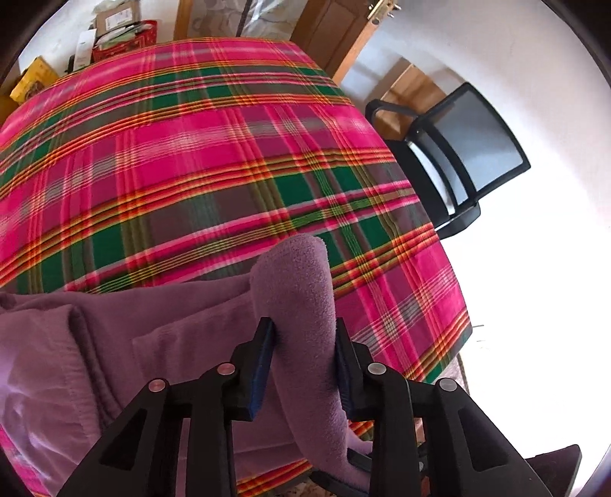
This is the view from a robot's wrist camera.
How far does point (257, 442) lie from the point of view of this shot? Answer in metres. Roughly 0.149 m.
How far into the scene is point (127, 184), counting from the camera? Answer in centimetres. It's 18.2 cm away.
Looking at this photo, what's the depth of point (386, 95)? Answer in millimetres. About 934 mm from the camera.
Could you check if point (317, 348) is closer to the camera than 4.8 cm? No
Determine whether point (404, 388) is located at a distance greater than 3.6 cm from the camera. Yes
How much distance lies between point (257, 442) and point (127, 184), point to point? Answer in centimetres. roughly 27.0 cm
